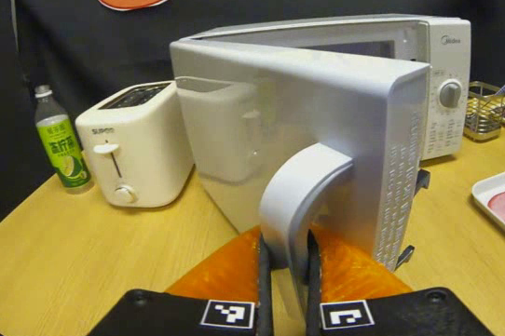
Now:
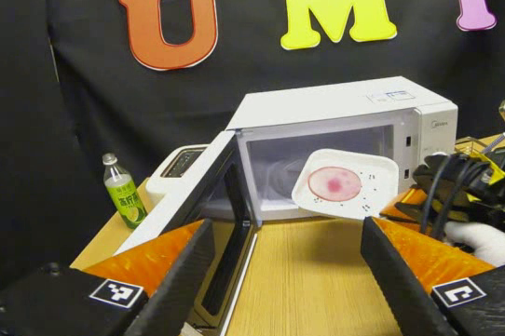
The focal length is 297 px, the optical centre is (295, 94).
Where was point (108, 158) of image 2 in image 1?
[42, 90]
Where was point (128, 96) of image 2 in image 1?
[86, 41]
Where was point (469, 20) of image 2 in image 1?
out of view
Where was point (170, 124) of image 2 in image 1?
[128, 69]
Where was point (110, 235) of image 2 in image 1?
[47, 199]
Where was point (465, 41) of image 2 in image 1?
out of view
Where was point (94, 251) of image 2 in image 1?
[23, 212]
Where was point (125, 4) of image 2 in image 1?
out of view
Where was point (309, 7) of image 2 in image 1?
out of view
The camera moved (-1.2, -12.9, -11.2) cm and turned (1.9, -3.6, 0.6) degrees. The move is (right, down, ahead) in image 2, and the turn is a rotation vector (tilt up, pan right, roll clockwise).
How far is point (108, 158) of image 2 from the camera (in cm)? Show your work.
Match in image 1: (42, 90)
Lens distortion: too large to triangulate
Estimated depth ~ 47.0 cm
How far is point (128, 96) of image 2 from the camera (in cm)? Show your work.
Match in image 1: (86, 41)
Lens distortion: too large to triangulate
Estimated depth ~ 74.6 cm
